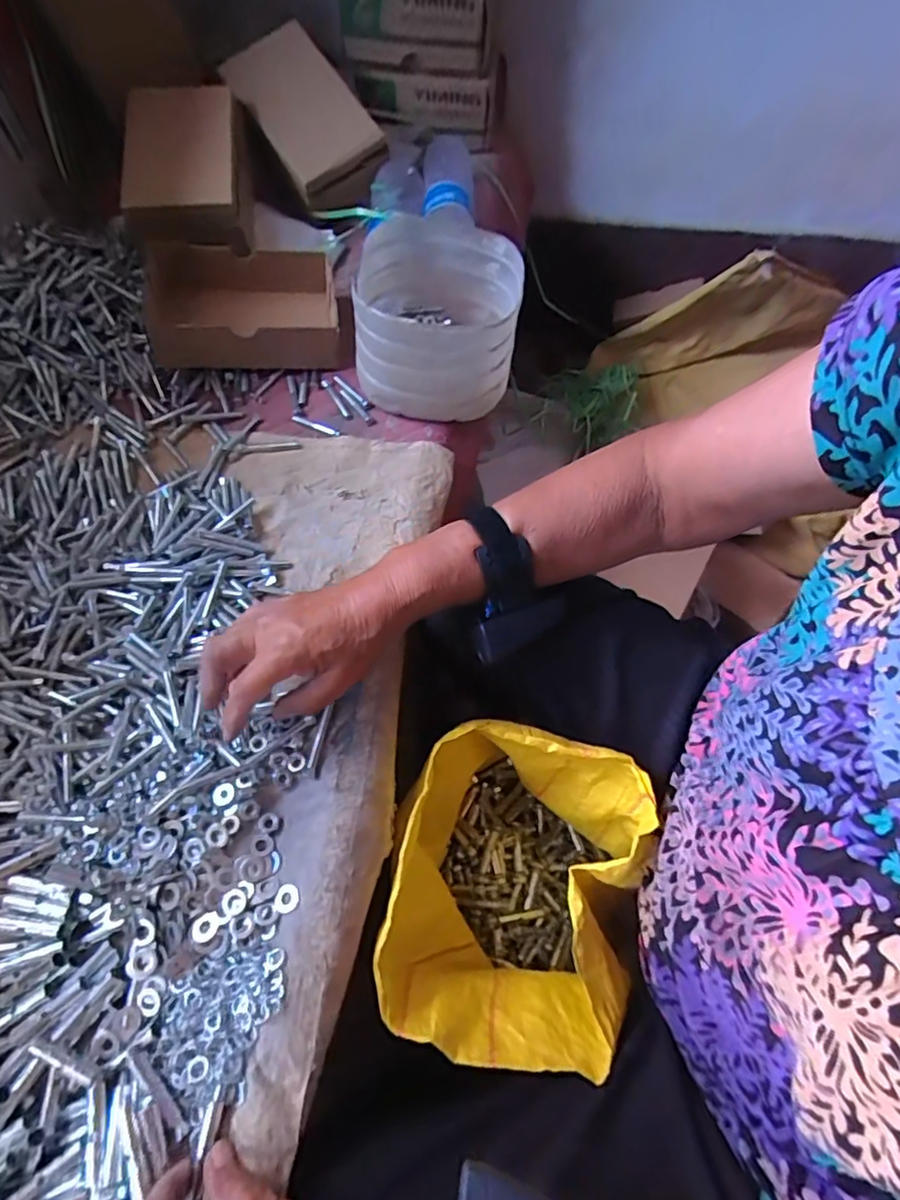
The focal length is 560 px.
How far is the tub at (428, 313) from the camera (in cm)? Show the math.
Endpoints: (448, 206), (448, 422)
Physical size ≈ 21.3 cm
Apparent size = 422 − 206 = 216 px
Depth = focal length × physical size / apparent size = 560 × 21.3 / 216 = 55.2 cm
